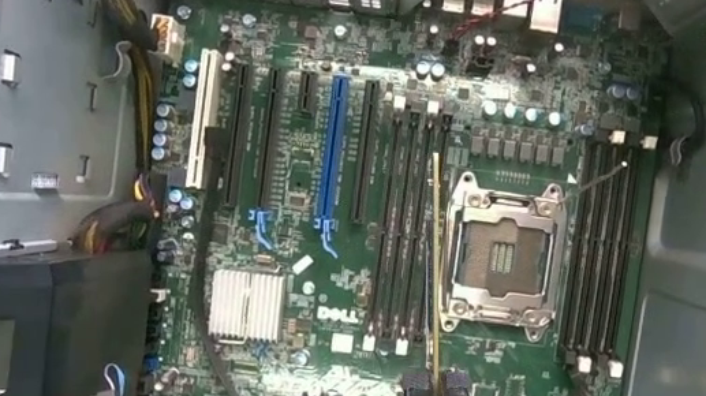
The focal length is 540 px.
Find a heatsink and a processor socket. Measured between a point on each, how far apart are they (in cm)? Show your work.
Heatsink: at (246, 297), depth ≈ 34.0 cm
Processor socket: at (504, 238), depth ≈ 34.4 cm
Difference across the image ≈ 16.8 cm
Depth difference = 34.4 - 34.0 = 0.4 cm
Total distance = √(difference across the image² + depth difference²) = √(16.8² + 0.4²) = 16.8 cm
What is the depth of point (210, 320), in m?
0.340
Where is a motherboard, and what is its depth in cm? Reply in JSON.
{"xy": [340, 108], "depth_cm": 33.7}
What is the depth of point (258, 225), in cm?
32.9
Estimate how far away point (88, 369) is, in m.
0.263
